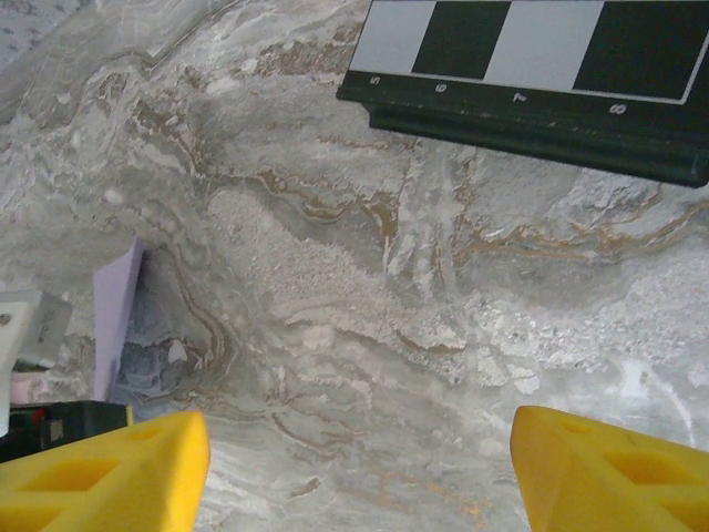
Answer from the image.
Check whether the distance from the camera to the spot at 633,245 is below 50 centimetres.
=> yes
how much further is the spot at 342,143 than the spot at 484,92 from the cam
Give it in centimeters. Roughly is fine. Don't use digits.
=> nine centimetres
Tell me the distance between the camera and the spot at 563,374. Give it in centimeters. Roughly is fine. Don't use digits.
=> twenty-one centimetres
